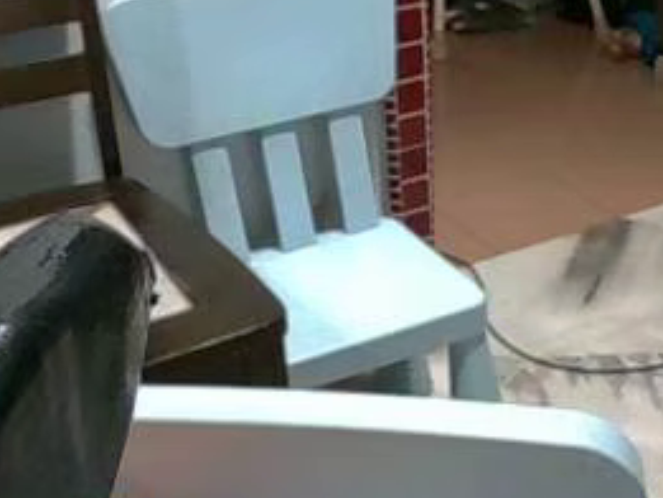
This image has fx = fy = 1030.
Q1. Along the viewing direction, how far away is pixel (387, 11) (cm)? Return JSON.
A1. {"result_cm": 128.2}

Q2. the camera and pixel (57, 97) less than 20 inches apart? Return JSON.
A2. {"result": false}

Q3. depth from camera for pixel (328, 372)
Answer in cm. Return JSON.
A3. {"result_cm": 112.1}

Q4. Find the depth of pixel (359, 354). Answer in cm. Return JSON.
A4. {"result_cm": 113.4}

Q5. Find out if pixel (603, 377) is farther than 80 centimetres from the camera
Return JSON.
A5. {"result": true}

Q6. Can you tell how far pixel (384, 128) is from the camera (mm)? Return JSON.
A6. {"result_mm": 1380}

